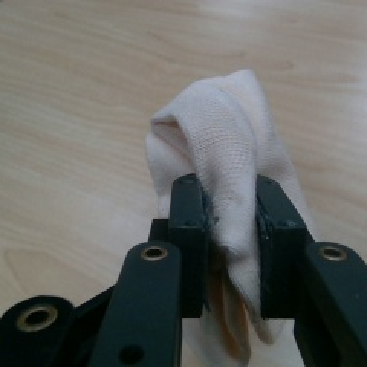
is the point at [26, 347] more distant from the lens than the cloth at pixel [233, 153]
No
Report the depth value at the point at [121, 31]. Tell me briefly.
From where the picture was taken, the point at [121, 31] is about 321 mm away.
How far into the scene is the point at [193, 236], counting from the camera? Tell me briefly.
In camera coordinates, the point at [193, 236] has a depth of 75 mm.
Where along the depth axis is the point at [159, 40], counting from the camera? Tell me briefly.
From the lens, the point at [159, 40] is about 304 mm away.
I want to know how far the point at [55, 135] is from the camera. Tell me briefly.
In this image, the depth of the point at [55, 135] is roughly 248 mm.
